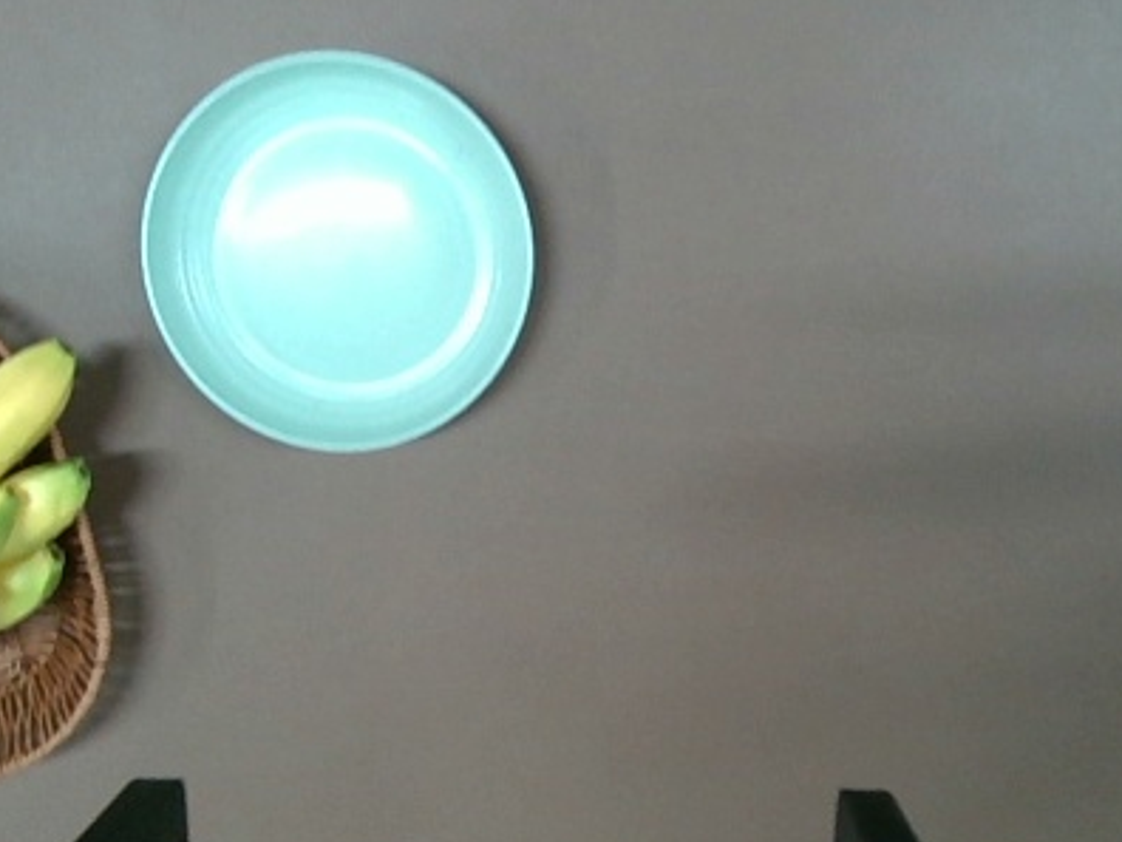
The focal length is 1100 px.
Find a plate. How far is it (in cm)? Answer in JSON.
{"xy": [335, 211], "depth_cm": 56.7}
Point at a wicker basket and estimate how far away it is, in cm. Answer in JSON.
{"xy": [1, 701], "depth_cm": 61.4}
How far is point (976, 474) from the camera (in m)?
0.595
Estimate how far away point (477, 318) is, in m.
0.570
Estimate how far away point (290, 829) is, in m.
0.640
